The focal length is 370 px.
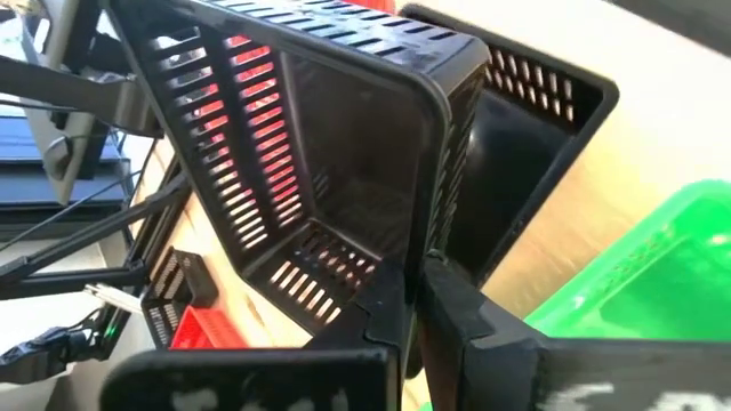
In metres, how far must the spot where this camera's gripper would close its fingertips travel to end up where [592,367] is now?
0.075

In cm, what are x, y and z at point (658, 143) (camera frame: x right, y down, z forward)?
(13.3, -3.0, 17.0)

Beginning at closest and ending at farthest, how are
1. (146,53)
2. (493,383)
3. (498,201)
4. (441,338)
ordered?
(493,383) → (441,338) → (146,53) → (498,201)

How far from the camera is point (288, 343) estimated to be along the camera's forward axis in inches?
20.16

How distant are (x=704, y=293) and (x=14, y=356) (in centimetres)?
106.5

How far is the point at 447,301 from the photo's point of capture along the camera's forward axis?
7.4 centimetres

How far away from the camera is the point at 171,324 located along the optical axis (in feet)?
2.146

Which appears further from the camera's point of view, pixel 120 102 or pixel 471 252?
pixel 120 102

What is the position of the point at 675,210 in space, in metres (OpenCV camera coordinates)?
(0.099, 0.001, 0.118)

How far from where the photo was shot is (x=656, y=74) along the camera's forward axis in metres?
0.171

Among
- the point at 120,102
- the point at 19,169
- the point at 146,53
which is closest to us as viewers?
the point at 146,53

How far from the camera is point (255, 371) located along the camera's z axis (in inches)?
1.35

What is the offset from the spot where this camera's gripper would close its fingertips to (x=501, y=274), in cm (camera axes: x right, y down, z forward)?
(6.3, 2.0, 9.9)

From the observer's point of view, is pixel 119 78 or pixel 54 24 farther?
pixel 54 24

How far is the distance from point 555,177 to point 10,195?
204.3cm

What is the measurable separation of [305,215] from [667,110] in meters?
0.181

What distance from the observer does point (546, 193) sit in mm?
192

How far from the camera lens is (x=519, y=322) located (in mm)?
66

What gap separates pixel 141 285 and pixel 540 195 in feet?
2.619

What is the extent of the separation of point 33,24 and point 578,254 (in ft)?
3.579

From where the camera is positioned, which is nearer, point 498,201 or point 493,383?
point 493,383

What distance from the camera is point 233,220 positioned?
0.171 meters

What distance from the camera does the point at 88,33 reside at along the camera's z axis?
2.472ft

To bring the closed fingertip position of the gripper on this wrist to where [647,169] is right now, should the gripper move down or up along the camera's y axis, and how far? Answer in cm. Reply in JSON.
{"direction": "up", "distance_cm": 3.6}

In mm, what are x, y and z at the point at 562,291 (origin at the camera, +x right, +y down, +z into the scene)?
(71, 31, 136)

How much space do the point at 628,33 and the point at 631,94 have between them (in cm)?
3.0

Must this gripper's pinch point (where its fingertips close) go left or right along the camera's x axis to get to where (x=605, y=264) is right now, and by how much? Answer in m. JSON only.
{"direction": "right", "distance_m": 0.072}
